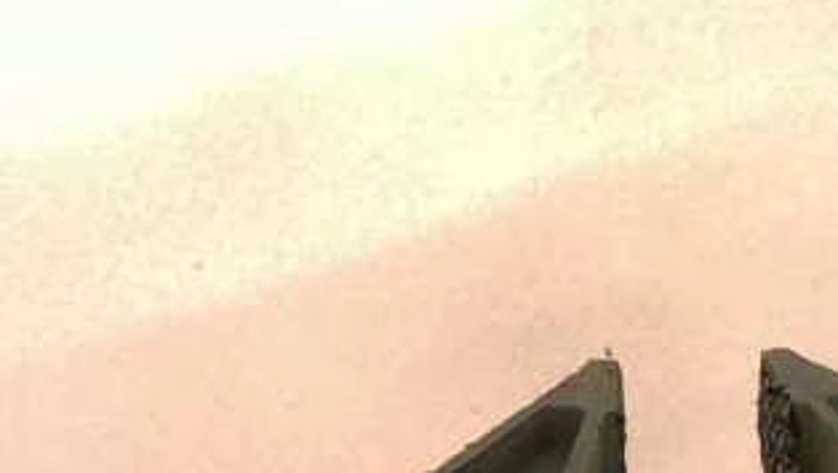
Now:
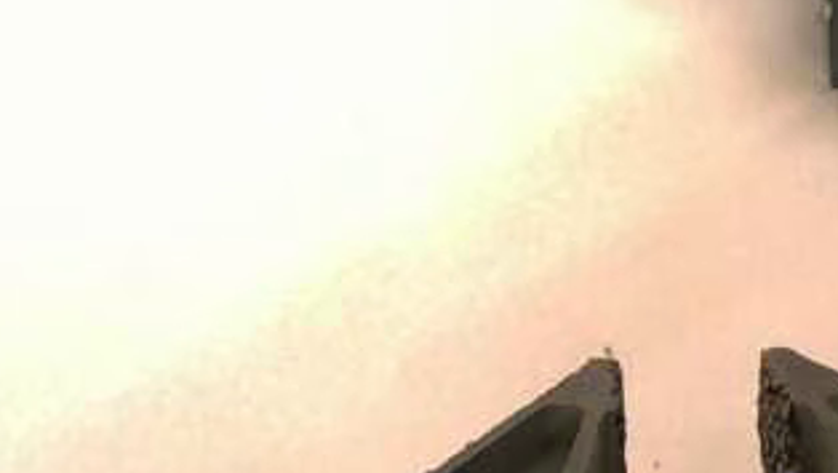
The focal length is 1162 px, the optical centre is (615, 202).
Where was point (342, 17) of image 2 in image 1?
out of view
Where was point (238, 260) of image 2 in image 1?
[496, 65]
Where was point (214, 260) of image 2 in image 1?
[471, 59]
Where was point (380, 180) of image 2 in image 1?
[661, 16]
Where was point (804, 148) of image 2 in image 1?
out of view
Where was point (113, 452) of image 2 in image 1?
[327, 234]
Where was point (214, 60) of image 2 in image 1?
out of view
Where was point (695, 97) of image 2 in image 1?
out of view
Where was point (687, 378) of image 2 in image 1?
out of view
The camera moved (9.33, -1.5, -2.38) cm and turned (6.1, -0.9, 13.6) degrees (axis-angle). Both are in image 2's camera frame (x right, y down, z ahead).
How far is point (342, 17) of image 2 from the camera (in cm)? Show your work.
In image 1: out of view, so can't triangulate
Depth by eye ≈ 41.3 cm
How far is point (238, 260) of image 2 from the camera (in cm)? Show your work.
In image 1: (496, 65)
Lens distortion: small
With the camera's turn undone = (496, 65) rotated by (-6.1, 0.9, -13.6) degrees = (501, 218)
Disparity in x = 501 − 238 = 263 px
Pixels from centre = 501 − 615 = -114 px
Depth = (focal length × move right − pixels from centre × move ahead) / disparity = (1162 × 9.33 − (-114) × (-2.38)) / 263 = (10841.46 − 271.32) / 263 = 10570.14 / 263 = 40.2 cm
